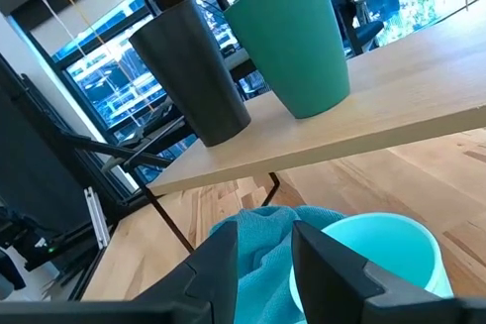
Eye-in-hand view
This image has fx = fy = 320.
How far does the green cup at [293, 52] sit to either side of the jaws?
A: right 3.1 centimeters B: left 3.1 centimeters
Answer: A
How far ahead of your fingertips is the green cup at [293, 52], counting only the way the gripper faces?
A: 3.2 centimeters B: 9.5 centimeters C: 16.3 centimeters D: 5.5 centimeters
Answer: C
